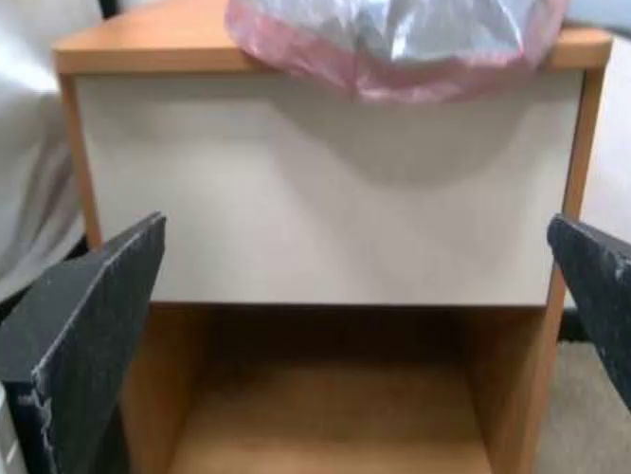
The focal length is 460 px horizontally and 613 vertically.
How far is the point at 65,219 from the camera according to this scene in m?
0.44

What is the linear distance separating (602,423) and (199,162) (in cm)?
65.7

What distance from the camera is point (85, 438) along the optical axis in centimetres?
8.9

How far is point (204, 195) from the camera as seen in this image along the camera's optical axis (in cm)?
35.7

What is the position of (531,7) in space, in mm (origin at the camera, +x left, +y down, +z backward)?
(-126, -100, -264)

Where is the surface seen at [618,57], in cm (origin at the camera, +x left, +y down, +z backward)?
(-41.4, -18.4, -62.2)

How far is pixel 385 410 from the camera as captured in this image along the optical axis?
1.952ft

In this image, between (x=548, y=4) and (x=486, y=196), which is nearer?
(x=548, y=4)

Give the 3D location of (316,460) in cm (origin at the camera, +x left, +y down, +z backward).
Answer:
(-0.2, 19.6, -54.7)

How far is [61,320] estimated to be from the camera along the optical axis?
0.09m

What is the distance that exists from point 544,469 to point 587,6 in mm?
482

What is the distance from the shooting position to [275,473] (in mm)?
536

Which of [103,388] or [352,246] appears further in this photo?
[352,246]

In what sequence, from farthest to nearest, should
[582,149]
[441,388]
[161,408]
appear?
[441,388] → [161,408] → [582,149]

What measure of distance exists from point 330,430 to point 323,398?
41 millimetres

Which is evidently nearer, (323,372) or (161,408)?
(161,408)

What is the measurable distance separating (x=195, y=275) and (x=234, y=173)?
0.08 m

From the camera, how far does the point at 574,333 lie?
0.79 metres

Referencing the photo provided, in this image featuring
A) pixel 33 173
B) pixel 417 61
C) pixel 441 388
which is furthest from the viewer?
pixel 441 388

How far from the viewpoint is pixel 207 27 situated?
1.191 feet

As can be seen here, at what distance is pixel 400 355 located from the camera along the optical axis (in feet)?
2.18

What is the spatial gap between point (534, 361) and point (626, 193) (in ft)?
1.39

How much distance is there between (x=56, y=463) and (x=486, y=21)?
25.4 cm
